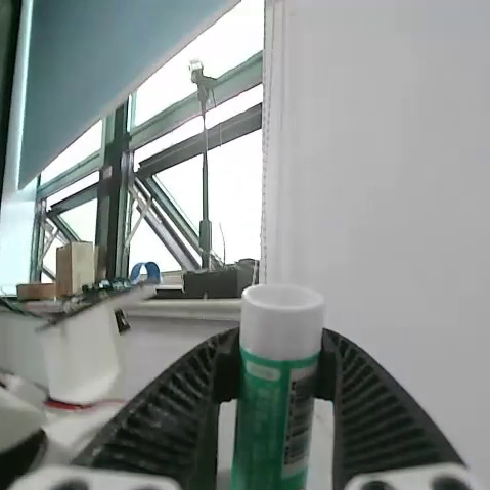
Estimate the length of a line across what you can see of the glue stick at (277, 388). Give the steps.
Physical size ≈ 1.8 cm
Edge pixels: (241, 386), (313, 391)
Size in the image = √((313 − 241)² + (391 − 386)²) = 72 px
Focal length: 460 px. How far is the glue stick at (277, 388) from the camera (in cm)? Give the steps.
Distance from the camera = focal length × physical size ÷ size in the image = 460 × 1.8 ÷ 72 = 11.5 cm
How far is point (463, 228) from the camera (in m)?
0.501
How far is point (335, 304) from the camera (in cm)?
62.4
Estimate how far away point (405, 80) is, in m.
0.581
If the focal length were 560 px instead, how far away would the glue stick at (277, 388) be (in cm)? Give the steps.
Distance from the camera = focal length × physical size ÷ size in the image = 560 × 1.8 ÷ 72 = 14.0 cm
